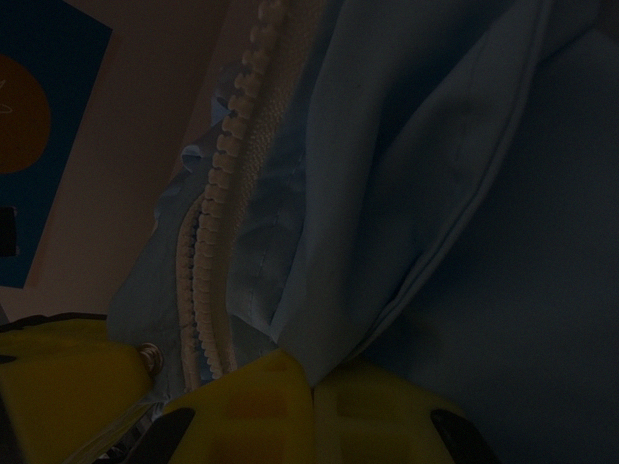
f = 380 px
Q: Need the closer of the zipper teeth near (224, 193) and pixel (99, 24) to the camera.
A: zipper teeth near (224, 193)
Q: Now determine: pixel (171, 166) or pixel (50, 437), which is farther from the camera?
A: pixel (171, 166)
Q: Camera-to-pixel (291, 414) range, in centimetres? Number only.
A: 6.3
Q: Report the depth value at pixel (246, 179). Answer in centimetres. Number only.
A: 10.4
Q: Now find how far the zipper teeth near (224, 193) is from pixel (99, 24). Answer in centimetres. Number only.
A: 62.6
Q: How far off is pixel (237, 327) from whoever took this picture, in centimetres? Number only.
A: 11.3
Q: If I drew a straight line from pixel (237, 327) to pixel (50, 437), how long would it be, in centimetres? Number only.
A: 5.8
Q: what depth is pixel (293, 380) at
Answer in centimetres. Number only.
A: 7.4
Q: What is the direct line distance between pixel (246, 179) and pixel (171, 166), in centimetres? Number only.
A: 60.2
